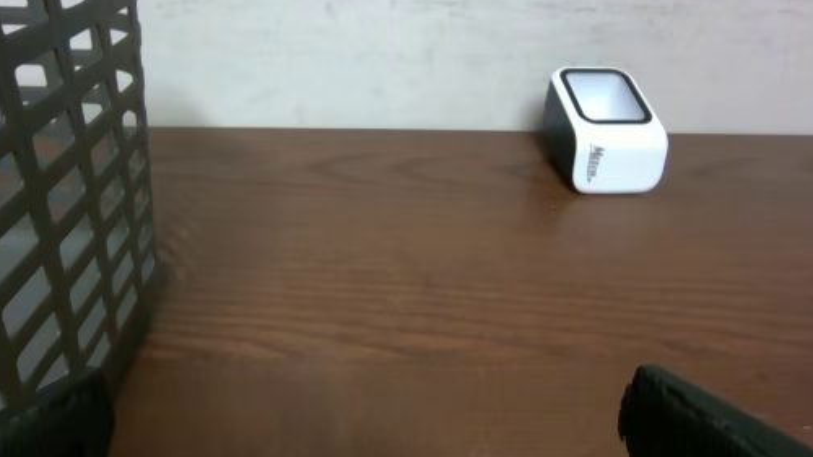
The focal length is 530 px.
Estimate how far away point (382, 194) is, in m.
0.482
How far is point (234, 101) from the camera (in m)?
0.597
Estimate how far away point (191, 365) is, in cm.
30.7
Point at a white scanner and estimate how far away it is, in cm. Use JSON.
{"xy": [605, 134], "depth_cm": 45.6}
